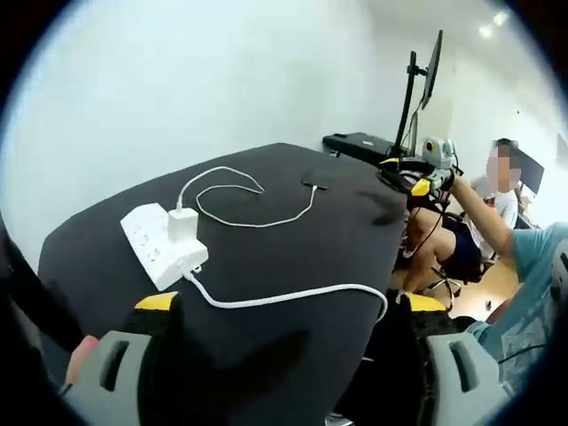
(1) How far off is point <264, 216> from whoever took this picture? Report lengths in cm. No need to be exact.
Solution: About 40 centimeters from the camera.
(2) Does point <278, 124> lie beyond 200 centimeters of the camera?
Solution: No
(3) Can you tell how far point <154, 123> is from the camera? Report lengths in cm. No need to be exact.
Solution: Somewhere near 42 centimeters.
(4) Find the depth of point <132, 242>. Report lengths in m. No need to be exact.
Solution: The camera is 0.24 meters from point <132, 242>.
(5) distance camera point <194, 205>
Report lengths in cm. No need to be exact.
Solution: Roughly 40 centimeters.
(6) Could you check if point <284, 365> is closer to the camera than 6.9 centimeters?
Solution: No
